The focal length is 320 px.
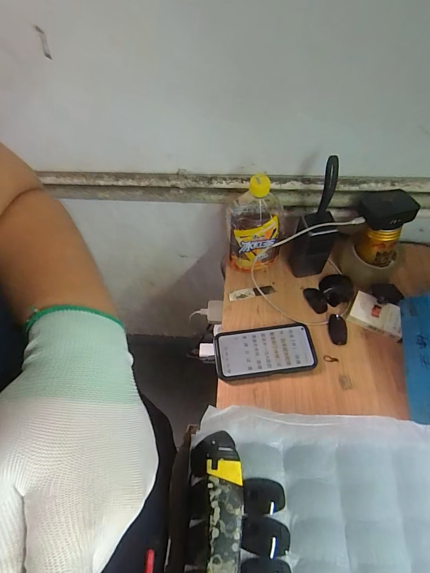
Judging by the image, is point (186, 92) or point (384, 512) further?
point (186, 92)

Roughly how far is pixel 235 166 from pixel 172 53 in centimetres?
20.6

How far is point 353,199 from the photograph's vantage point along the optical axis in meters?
0.566

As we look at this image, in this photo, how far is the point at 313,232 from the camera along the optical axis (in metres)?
0.516

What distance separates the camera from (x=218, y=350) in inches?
21.32

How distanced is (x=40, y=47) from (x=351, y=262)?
567mm

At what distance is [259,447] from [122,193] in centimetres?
46.6

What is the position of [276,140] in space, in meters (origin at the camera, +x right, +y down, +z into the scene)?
(0.096, -0.226, 0.492)

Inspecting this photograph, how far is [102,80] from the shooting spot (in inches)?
17.13

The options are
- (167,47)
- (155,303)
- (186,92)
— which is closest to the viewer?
(167,47)

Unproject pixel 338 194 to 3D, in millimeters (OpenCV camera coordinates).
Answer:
(217, -161, 560)

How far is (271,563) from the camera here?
34.1cm

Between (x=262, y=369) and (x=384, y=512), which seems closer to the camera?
(x=384, y=512)

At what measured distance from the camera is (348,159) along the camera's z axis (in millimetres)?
540

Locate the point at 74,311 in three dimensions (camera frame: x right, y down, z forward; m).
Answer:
(-0.084, 0.015, 0.192)

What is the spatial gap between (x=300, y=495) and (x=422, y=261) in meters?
0.506

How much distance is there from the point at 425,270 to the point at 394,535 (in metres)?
0.476

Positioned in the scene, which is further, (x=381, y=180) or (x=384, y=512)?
(x=381, y=180)

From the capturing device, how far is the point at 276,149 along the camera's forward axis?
1.679 ft

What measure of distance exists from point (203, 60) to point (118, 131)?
0.209 meters

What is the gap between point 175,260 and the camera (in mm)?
809

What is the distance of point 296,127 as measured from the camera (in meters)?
0.468

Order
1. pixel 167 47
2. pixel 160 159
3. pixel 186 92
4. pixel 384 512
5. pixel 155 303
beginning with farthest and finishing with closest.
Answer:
1. pixel 155 303
2. pixel 160 159
3. pixel 186 92
4. pixel 167 47
5. pixel 384 512
